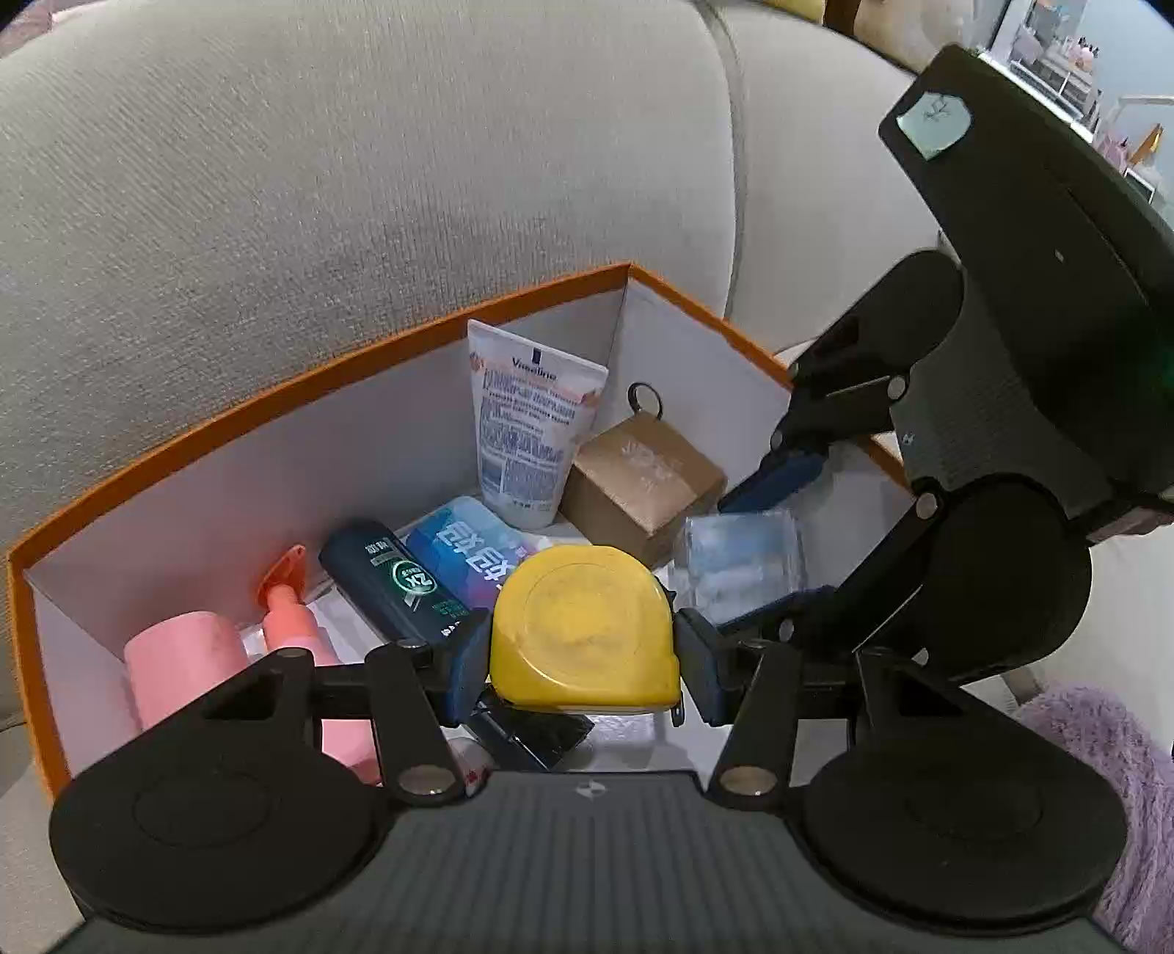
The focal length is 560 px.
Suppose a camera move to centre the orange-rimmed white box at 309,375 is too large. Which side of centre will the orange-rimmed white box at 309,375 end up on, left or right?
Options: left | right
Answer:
right
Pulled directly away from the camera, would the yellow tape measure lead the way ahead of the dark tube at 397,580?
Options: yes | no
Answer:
no
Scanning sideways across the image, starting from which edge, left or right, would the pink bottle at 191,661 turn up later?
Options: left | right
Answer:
right
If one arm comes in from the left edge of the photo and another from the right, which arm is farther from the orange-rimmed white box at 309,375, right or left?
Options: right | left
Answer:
right
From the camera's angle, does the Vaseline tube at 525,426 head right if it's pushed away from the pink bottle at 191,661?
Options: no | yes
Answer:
yes
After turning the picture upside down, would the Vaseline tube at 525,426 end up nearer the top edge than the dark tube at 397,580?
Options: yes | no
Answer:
no
